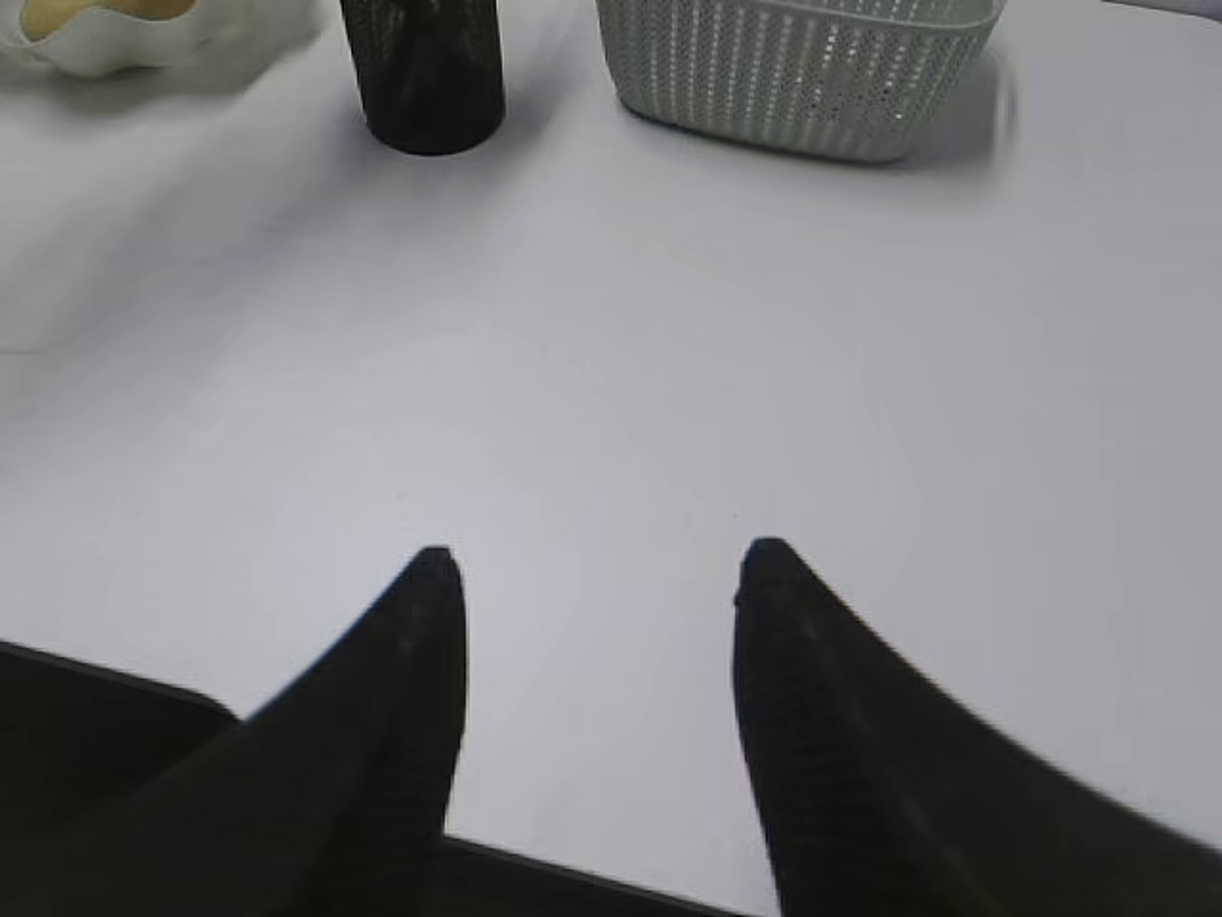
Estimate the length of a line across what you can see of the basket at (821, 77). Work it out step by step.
True size ~ 16.9 cm
Edge pixels: (615, 81), (957, 81)
Apparent size = 957 - 615 = 342 px
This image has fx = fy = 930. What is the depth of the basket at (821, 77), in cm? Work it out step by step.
Distance = focal length * true size / apparent size = 930 * 16.9 / 342 = 46.0 cm
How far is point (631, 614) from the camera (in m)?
0.344
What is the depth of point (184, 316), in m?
0.421
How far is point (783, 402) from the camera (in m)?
0.401
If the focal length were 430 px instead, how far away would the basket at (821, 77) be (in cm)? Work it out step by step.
Distance = focal length * true size / apparent size = 430 * 16.9 / 342 = 21.2 cm
